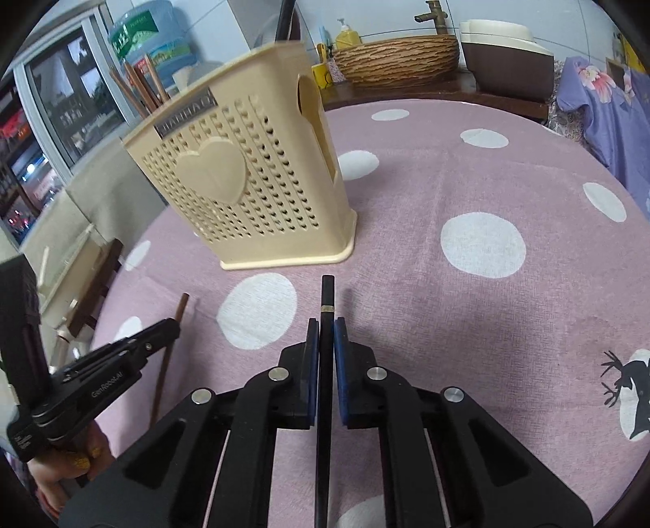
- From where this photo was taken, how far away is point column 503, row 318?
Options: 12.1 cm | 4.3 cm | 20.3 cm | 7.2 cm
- 12.1 cm
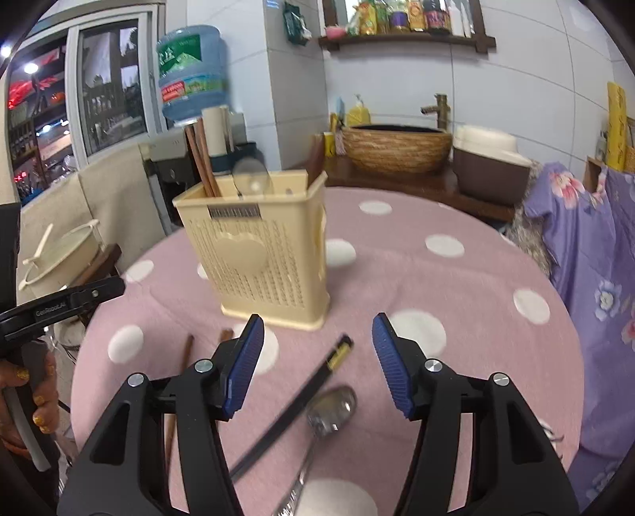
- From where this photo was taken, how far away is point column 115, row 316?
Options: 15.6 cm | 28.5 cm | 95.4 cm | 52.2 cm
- 28.5 cm
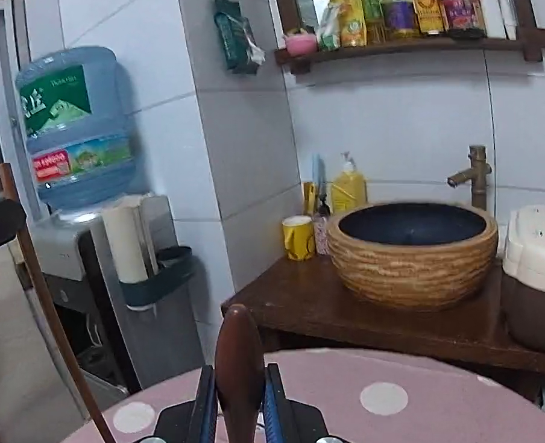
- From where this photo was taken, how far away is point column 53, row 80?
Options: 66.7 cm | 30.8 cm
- 66.7 cm
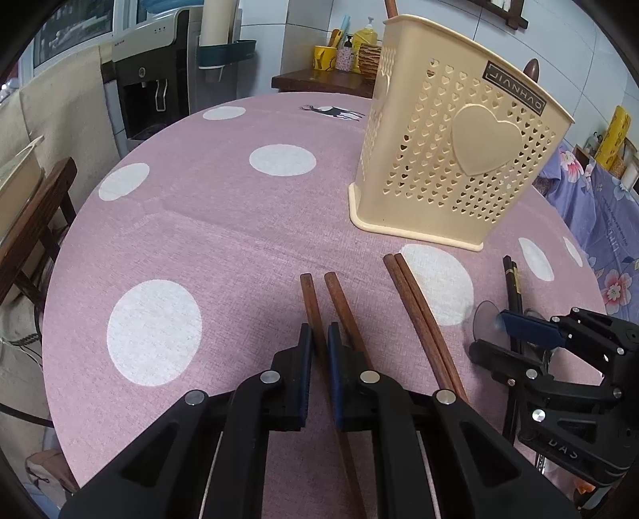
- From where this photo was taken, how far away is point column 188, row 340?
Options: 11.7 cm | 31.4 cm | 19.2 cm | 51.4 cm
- 11.7 cm
